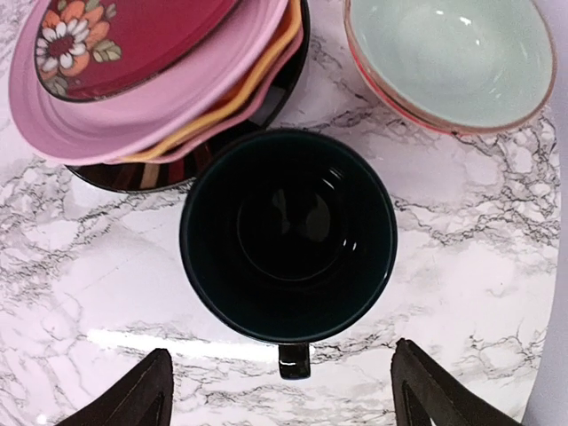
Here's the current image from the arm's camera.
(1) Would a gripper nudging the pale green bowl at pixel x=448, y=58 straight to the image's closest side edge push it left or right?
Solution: right
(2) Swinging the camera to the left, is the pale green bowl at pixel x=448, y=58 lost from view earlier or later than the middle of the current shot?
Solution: earlier
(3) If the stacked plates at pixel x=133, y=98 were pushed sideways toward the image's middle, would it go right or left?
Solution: right
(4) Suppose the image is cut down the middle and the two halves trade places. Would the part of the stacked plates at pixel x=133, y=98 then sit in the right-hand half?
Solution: yes
